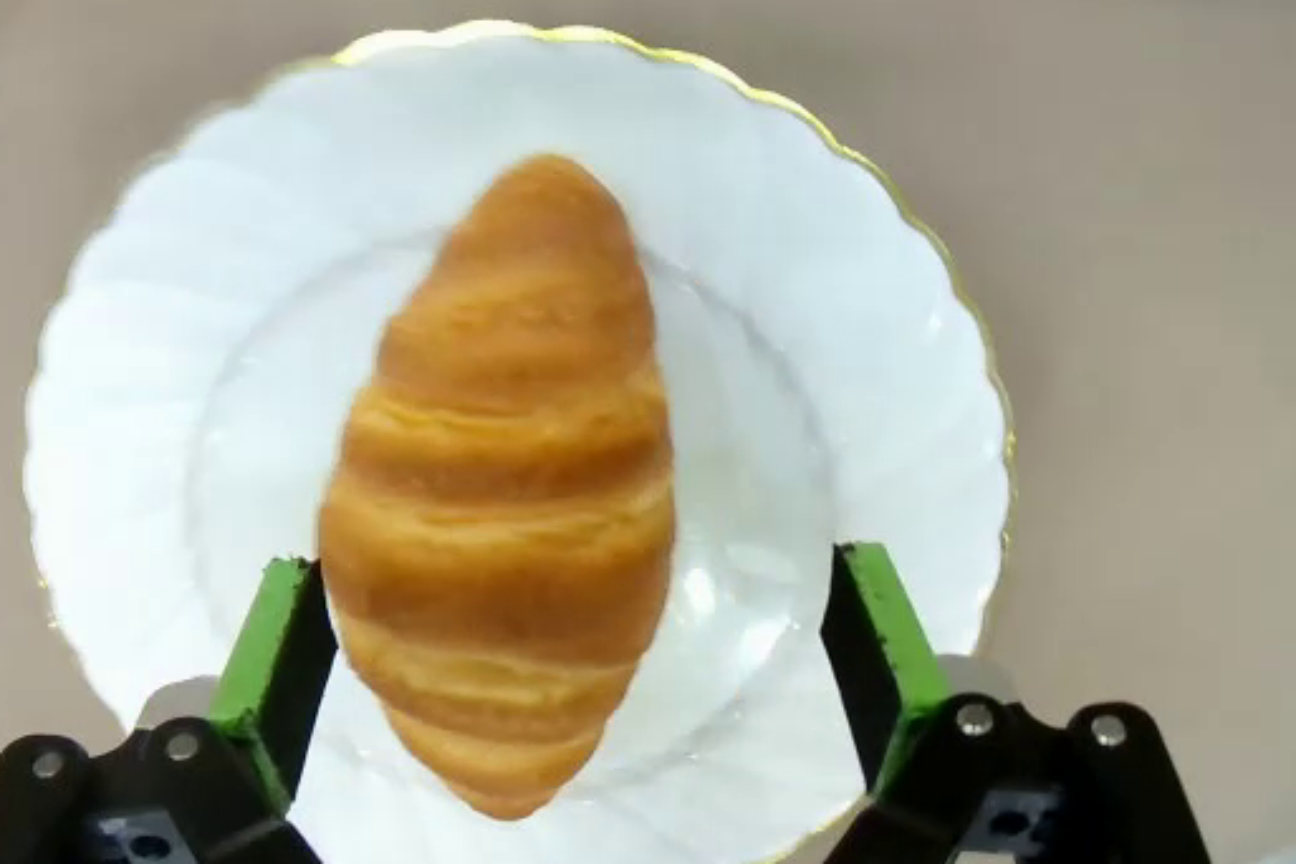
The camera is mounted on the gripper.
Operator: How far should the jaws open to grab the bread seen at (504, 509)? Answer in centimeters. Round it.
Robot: It measures about 6cm.
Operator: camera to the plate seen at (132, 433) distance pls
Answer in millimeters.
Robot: Estimated at 188mm.
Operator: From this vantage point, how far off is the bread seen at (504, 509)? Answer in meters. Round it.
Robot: I'd say 0.15m.
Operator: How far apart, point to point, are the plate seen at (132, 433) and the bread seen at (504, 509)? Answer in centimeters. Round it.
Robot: About 9cm apart.
